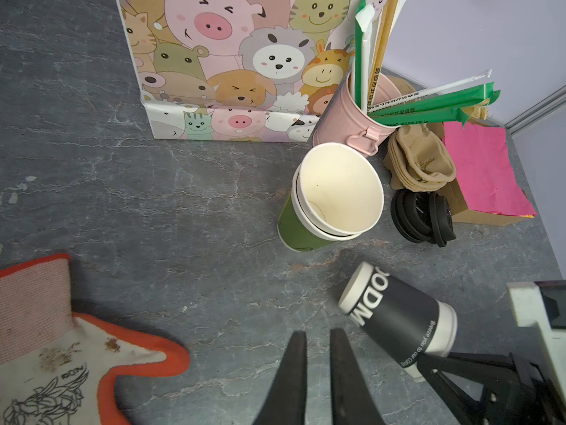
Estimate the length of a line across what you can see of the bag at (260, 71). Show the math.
True span ≈ 20.7 cm
Edge pixels: (136, 71), (347, 71)
Span in pixels = 347 - 136 = 211 px
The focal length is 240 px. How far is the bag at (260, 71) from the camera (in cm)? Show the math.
Depth = focal length × true span / span in pixels = 240 × 20.7 / 211 = 23.5 cm
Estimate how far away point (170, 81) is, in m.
0.225
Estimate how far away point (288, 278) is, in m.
0.299
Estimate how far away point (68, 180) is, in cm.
24.4
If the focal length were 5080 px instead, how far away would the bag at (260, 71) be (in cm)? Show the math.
Depth = focal length × true span / span in pixels = 5080 × 20.7 / 211 = 498.4 cm
